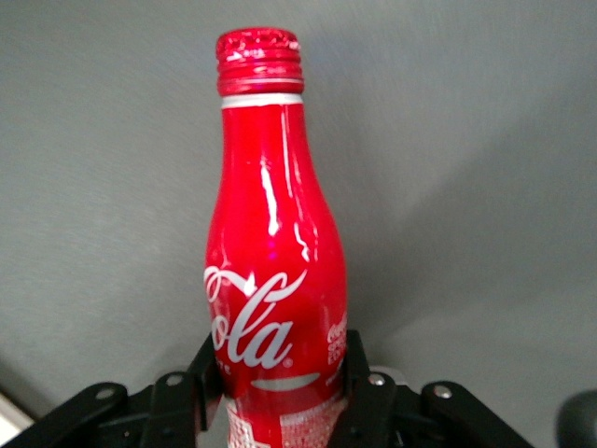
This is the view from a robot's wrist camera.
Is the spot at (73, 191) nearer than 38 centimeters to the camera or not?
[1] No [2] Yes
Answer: 2
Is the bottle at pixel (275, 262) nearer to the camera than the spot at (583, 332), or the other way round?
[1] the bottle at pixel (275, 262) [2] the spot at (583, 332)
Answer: 1
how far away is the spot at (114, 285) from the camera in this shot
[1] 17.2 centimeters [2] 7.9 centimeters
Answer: 1
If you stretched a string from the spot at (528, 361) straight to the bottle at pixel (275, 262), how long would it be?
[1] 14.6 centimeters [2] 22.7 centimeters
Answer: 1
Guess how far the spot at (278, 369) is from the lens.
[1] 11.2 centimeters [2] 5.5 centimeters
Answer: 1
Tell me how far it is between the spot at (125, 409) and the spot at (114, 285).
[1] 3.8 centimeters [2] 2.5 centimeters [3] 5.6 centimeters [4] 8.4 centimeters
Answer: 4
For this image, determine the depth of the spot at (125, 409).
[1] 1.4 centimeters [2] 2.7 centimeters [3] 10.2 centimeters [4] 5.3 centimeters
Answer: 3
